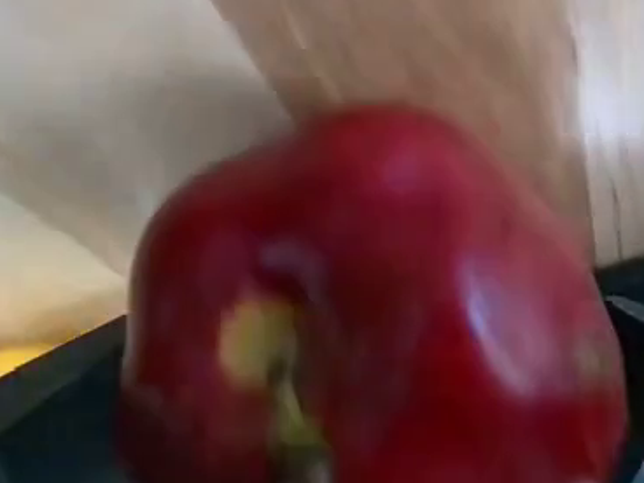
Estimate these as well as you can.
**What's the z-distance of pixel (244, 39) from the camera?**
around 0.082 m

**Can you tell me whether pixel (592, 263) or the bright red round fruit located at (368, 329) is closer to the camera?**
the bright red round fruit located at (368, 329)

**Identify the one closer to the camera: pixel (517, 240) or pixel (566, 109).**
pixel (517, 240)

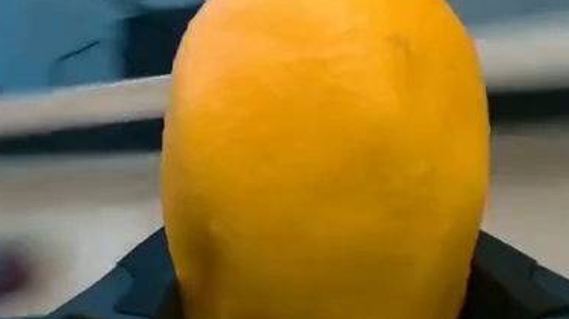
**What's the z-distance of pixel (150, 283) from the camera?**
around 0.070 m

**Can you tell me whether pixel (168, 47) or the orange lemon-shaped fruit located at (324, 156) is closer to the camera?**
the orange lemon-shaped fruit located at (324, 156)

**Identify the one closer to the camera: pixel (217, 24) or pixel (144, 61).**
pixel (217, 24)

